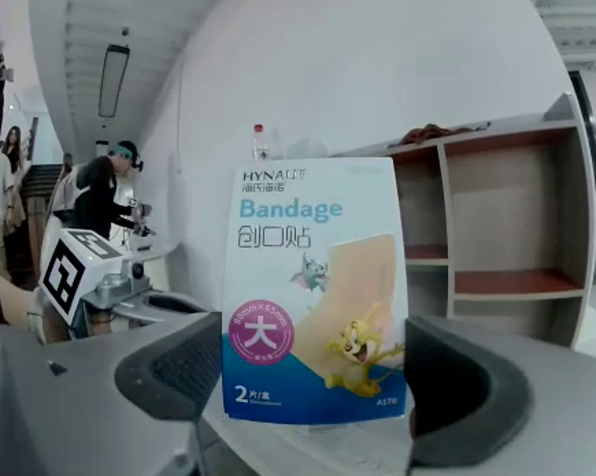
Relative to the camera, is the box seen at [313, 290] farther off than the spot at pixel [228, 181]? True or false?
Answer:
False
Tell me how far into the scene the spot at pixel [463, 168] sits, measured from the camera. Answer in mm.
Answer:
359 millimetres
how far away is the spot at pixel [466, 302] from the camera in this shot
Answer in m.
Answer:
0.401 metres
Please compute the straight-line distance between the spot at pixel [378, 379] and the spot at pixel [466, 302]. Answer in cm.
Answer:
49.5 centimetres
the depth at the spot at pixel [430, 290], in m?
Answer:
0.459 metres
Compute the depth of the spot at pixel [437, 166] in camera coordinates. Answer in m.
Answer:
0.400 metres
